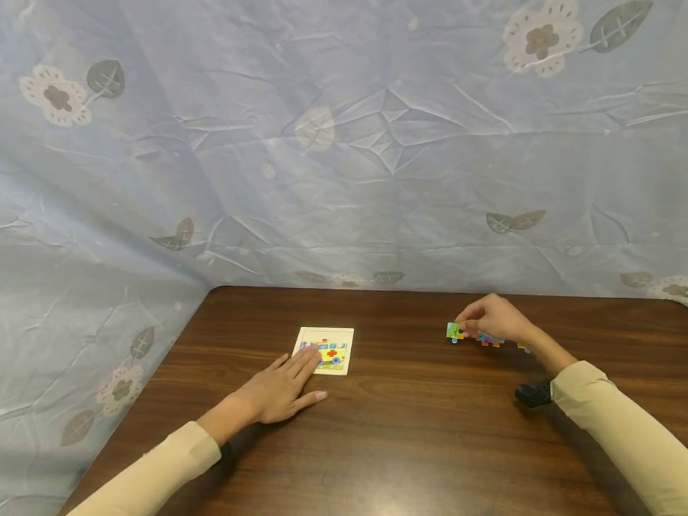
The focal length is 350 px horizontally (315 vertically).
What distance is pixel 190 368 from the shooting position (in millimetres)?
656

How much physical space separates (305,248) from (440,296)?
316 millimetres

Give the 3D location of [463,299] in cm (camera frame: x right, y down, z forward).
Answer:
(25.8, 9.9, 73.9)

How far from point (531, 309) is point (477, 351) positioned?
0.624 ft

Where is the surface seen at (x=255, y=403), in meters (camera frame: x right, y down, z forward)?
(-0.127, 0.235, 0.504)

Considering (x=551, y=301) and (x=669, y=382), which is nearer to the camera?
(x=669, y=382)

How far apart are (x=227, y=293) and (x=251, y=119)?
49.2 cm

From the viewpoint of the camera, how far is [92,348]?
55.1 cm

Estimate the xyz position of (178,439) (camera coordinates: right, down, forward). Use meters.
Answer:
(-0.202, 0.245, 0.426)

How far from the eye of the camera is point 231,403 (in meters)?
0.489

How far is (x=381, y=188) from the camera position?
0.545 m

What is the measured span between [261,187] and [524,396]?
0.540 metres

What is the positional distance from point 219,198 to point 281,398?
1.261 feet

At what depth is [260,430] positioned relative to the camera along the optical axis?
1.788 feet

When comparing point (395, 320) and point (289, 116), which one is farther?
point (395, 320)

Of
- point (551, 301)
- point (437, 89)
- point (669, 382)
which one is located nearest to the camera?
point (437, 89)

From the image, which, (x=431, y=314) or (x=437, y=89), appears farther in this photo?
(x=431, y=314)

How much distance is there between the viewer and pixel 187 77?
46.6 cm

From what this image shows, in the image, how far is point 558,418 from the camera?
51.8 centimetres

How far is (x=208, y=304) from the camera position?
807 mm

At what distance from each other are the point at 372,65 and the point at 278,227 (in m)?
0.344

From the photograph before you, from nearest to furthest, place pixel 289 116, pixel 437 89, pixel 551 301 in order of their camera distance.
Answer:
pixel 437 89, pixel 289 116, pixel 551 301

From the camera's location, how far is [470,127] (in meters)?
0.452
